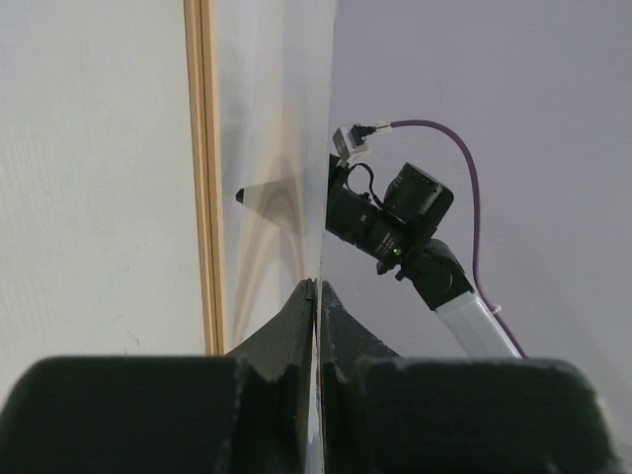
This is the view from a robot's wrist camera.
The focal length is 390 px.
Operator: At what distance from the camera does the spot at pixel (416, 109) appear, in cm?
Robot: 72.6 cm
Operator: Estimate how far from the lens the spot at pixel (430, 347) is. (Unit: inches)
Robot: 34.2 in
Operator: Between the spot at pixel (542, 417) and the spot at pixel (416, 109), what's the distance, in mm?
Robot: 763 mm
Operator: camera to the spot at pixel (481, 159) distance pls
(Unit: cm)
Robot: 73.3 cm
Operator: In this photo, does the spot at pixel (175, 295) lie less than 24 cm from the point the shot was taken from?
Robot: Nope
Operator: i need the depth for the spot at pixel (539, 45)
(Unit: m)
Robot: 0.661 m
